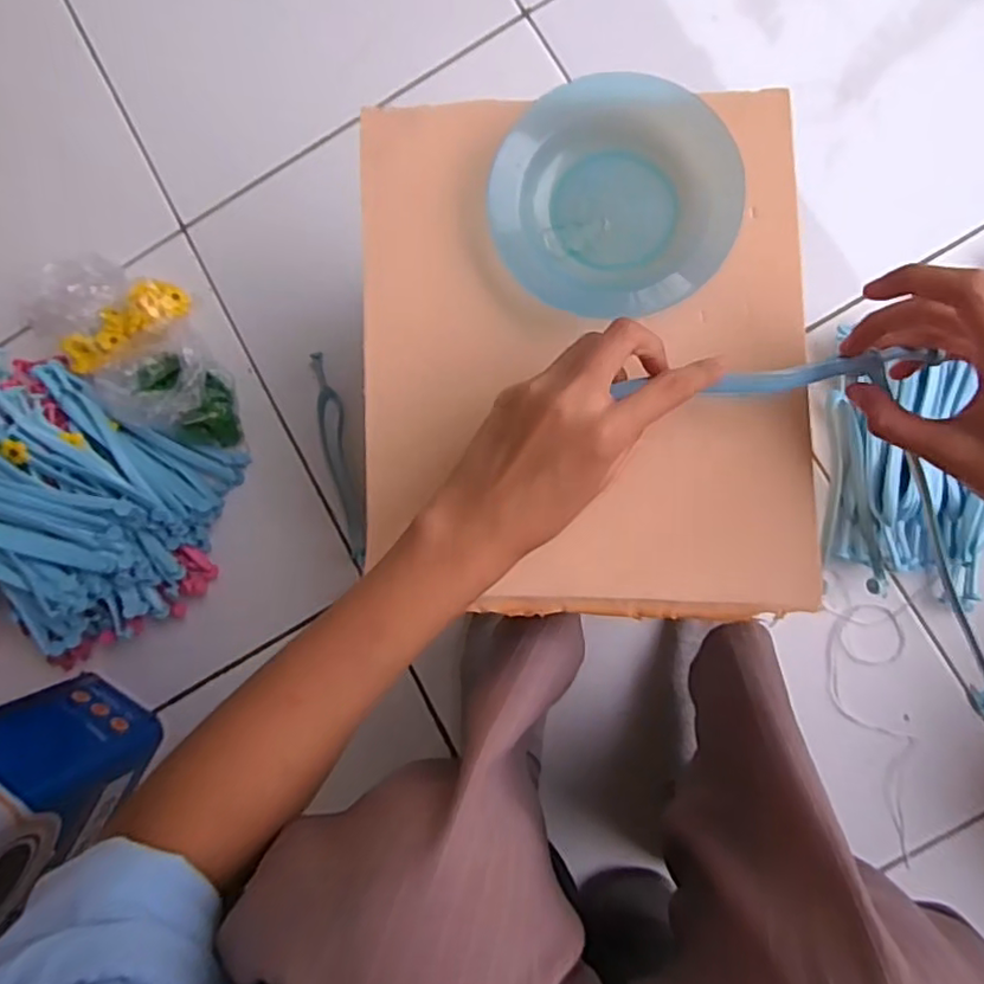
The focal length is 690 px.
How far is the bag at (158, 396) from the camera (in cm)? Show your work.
Endpoints: (92, 382), (243, 438)
Real size ~ 15.0 cm
Size in the image = sqrt((243 - 92)**2 + (438 - 382)**2) = 161 px
Depth = focal length * real size / size in the image = 690 * 15.0 / 161 = 64.3 cm
